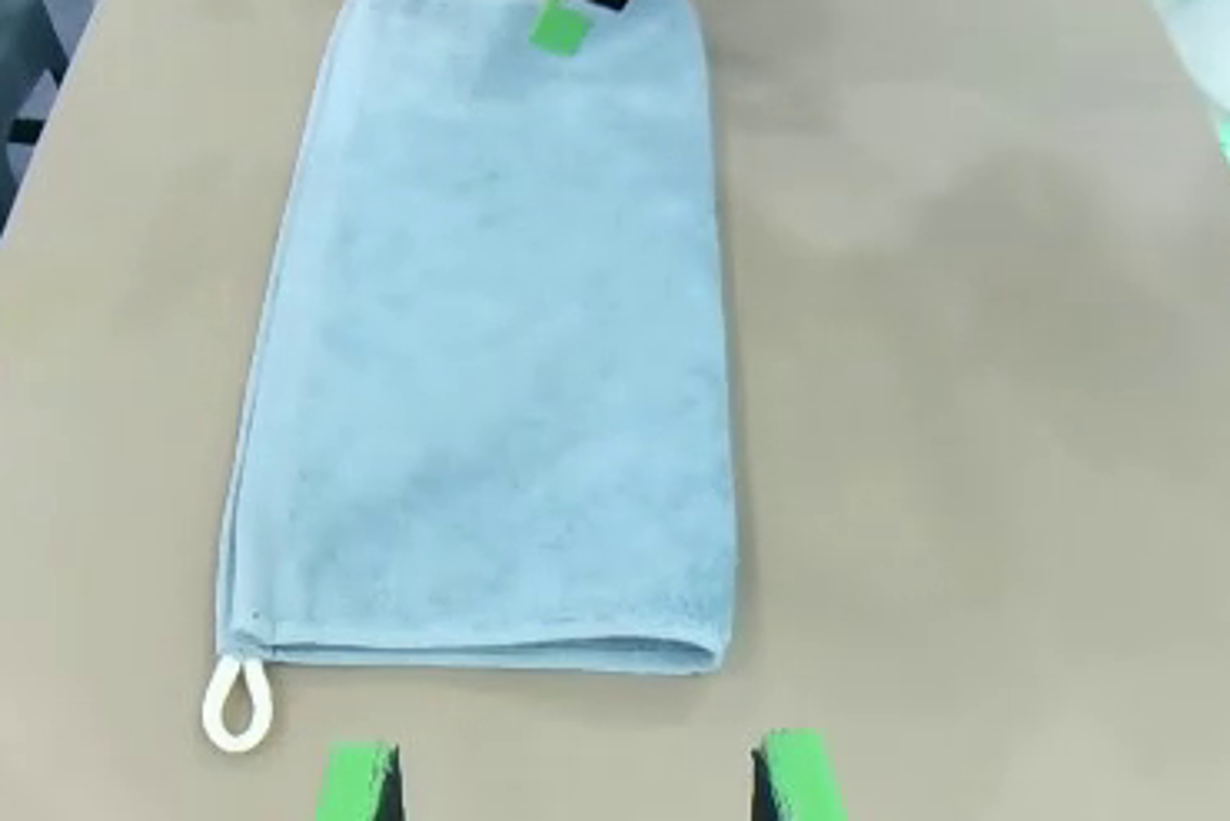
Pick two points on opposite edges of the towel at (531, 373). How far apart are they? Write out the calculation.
True size ≈ 17.8 cm
Edge pixels: (255, 357), (726, 385)
Apparent size = √((726 − 255)² + (385 − 357)²) = 472 px
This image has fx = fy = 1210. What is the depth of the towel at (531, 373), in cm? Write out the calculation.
Distance from the camera = focal length × true size ÷ apparent size = 1210 × 17.8 ÷ 472 = 45.6 cm
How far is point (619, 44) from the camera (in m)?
0.55
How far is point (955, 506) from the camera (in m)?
0.44
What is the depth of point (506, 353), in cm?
45.2
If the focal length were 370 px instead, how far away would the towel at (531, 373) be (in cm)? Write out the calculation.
Distance from the camera = focal length × true size ÷ apparent size = 370 × 17.8 ÷ 472 = 14.0 cm
